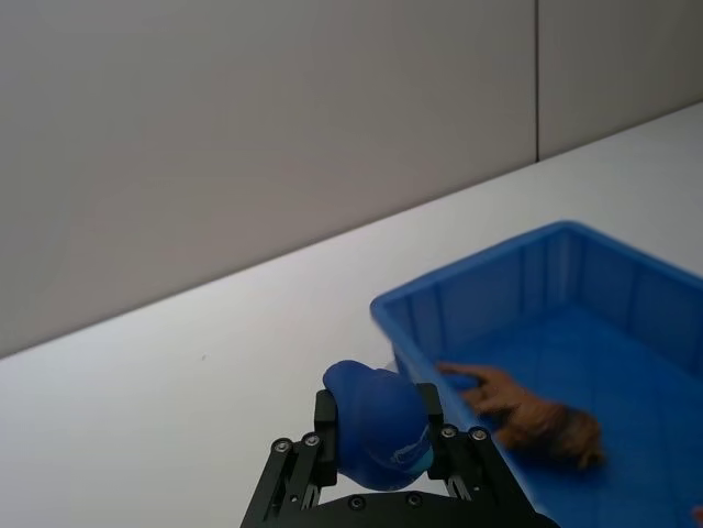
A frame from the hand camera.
From where the camera sits, does the surface at <308, 123> lie nearer than the surface at <576, 101>? Answer in JSON.
Answer:
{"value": true}
Of the surface at <21, 144> and the surface at <404, 304>, which has the smaller depth? Answer in JSON.
Answer:
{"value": "surface at <404, 304>"}
What is the distance between the camera and the surface at <56, 51> (m)? No need to be exact. Answer in JSON.
Answer:
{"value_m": 0.37}
